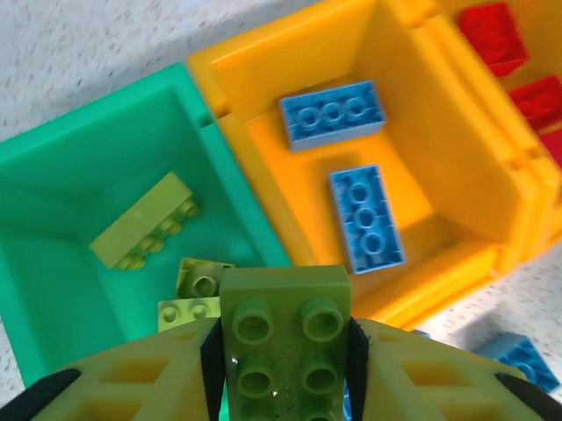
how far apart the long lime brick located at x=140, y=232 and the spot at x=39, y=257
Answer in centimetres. 5.0 cm
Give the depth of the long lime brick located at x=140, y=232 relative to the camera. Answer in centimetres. 19.5 cm
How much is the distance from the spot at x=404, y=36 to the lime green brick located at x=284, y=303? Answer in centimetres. 16.6 cm
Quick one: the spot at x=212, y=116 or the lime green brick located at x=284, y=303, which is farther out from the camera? the spot at x=212, y=116
